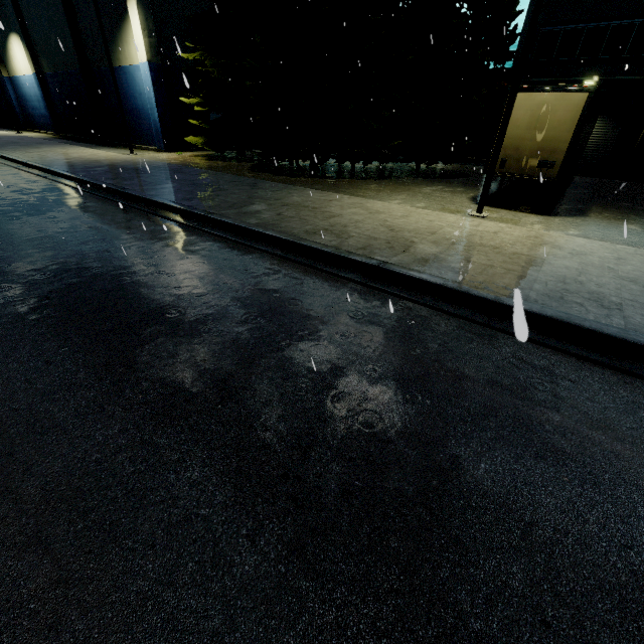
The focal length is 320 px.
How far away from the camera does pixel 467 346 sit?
4.46m

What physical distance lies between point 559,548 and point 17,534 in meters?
3.90

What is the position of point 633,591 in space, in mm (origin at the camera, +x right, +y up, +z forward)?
(2076, -1794, 2146)

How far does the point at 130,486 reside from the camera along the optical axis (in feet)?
8.59

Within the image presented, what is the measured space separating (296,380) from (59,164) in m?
19.1

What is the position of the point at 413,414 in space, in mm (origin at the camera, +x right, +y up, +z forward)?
(957, -968, 3385)

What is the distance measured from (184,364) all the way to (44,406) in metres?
1.36

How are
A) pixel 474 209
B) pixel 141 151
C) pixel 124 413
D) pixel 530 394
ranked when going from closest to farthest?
pixel 124 413
pixel 530 394
pixel 474 209
pixel 141 151

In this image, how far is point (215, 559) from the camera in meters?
2.21

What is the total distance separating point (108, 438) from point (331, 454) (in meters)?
2.08

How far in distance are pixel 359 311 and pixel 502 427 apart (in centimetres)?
258

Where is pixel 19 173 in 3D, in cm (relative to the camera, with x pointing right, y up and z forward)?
(-1372, 673, 1461)

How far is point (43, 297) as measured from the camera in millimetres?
5176

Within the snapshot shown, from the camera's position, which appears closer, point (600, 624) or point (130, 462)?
point (600, 624)

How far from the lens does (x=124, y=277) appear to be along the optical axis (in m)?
5.91

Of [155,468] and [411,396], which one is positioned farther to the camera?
[411,396]

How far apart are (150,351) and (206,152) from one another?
2556 cm

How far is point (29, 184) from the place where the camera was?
12.6 m

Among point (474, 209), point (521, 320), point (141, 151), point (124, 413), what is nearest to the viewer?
point (521, 320)

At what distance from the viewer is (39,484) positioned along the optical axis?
2.60m

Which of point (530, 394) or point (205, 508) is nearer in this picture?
point (205, 508)

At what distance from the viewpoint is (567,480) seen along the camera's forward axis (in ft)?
9.21

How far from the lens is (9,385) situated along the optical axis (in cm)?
351
